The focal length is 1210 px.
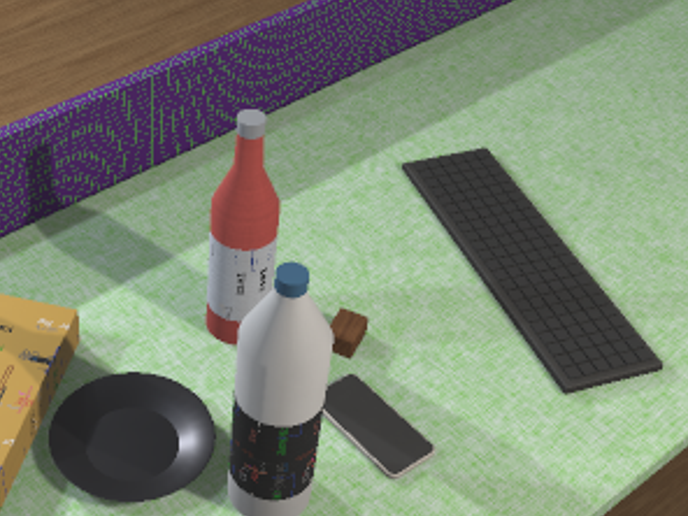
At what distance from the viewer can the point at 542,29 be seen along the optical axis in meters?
2.023

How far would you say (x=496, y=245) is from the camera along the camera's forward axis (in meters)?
1.581

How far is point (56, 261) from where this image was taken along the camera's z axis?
149.5 centimetres

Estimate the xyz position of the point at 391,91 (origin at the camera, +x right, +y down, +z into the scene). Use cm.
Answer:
(7.0, -25.0, 184.7)

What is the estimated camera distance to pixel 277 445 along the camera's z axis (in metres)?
1.156

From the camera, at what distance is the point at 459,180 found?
1.675 m

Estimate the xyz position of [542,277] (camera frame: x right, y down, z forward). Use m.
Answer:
(0.245, 0.025, 1.547)

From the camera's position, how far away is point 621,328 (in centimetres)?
149.1

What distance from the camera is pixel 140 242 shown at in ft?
5.044

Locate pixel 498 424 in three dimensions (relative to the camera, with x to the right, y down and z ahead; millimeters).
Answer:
(171, 186, 1379)

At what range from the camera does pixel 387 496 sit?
1.286 metres

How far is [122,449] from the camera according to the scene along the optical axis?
128.4 cm
